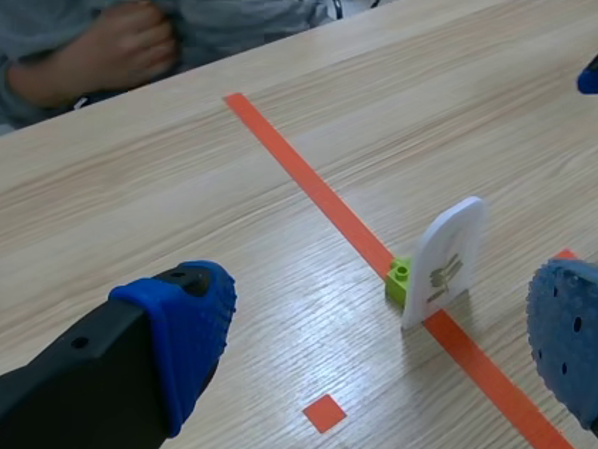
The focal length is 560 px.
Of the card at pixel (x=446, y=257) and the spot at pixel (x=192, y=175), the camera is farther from the spot at pixel (x=192, y=175).
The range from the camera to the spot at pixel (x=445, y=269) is 35 cm.
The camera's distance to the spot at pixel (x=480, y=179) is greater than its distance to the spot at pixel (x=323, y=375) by 12 cm.
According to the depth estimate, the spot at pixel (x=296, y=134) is 52 cm from the camera.
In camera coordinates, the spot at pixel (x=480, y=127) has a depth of 52 cm.
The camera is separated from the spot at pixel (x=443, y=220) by 31 cm.
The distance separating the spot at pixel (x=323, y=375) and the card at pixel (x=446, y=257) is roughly 11 cm.
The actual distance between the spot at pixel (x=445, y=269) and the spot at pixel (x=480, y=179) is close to 15 cm.
